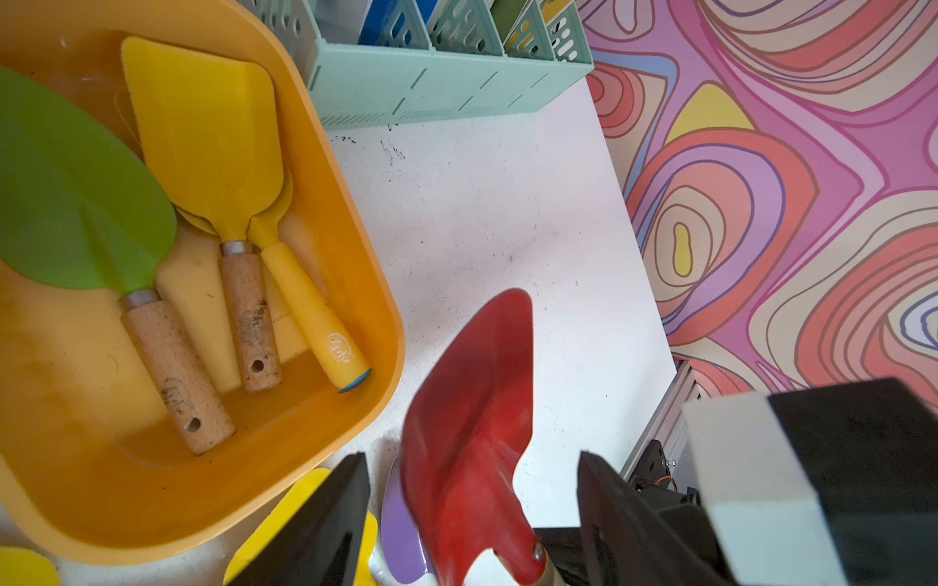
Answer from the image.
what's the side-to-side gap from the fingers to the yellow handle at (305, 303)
left: 10.6cm
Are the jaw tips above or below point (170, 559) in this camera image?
above
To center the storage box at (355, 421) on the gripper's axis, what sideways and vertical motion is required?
left: 6.8cm; down: 6.6cm
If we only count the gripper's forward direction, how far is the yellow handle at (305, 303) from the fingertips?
12.1cm
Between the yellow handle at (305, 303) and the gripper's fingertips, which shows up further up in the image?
the yellow handle at (305, 303)
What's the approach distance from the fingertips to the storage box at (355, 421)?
7.8cm
